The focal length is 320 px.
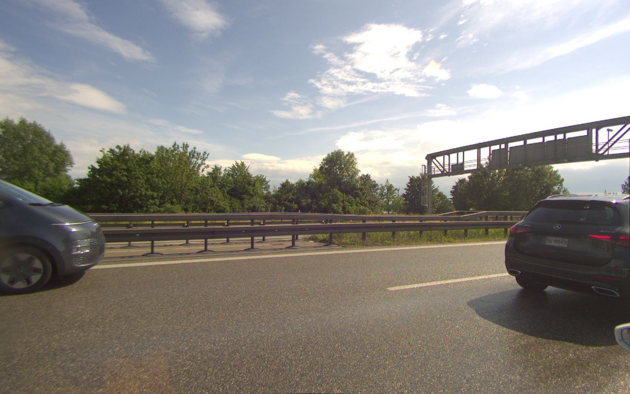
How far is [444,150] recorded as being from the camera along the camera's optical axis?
3857 centimetres

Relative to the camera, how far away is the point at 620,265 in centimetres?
390

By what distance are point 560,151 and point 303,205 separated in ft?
83.3

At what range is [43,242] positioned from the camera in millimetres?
5141

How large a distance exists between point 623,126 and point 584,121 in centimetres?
241

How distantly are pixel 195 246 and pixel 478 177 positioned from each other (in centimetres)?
5362

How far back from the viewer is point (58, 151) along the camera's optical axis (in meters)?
31.4

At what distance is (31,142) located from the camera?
29.3 meters

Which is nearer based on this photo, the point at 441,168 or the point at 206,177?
the point at 206,177

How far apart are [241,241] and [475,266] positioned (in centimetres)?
746

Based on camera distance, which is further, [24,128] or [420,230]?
[24,128]

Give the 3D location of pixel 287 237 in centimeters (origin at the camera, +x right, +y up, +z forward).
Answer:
(-114, -142, 1240)

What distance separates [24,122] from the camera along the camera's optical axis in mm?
29911

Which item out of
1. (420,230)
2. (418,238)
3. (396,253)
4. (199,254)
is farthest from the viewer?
(420,230)

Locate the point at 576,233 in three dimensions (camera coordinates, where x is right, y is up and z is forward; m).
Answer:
(3.34, -0.43, 4.17)

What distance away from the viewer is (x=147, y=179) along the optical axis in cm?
3060

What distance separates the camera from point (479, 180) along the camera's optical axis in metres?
51.7

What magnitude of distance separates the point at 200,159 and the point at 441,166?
27.7 metres

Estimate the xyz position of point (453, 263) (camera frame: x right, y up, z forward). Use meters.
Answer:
(3.24, -1.46, 7.68)

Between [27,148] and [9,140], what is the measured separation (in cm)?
177

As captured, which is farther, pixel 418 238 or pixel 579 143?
pixel 579 143

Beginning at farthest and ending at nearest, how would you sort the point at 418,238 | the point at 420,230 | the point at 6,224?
1. the point at 420,230
2. the point at 418,238
3. the point at 6,224

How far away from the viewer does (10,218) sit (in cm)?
481
